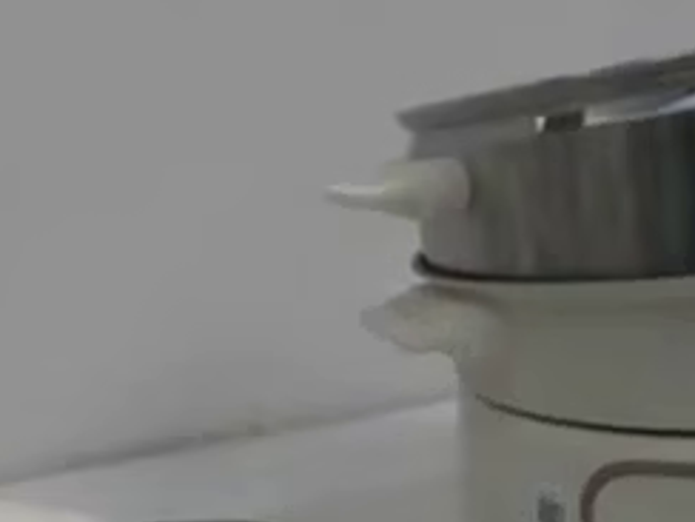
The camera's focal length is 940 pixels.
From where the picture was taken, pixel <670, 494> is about 0.347 m away.
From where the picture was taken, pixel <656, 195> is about 0.336 m away.
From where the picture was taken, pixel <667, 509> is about 0.348 m away.
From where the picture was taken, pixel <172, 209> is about 0.722 m away.
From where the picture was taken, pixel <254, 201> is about 0.729 m away.
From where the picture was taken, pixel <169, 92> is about 0.711 m away.
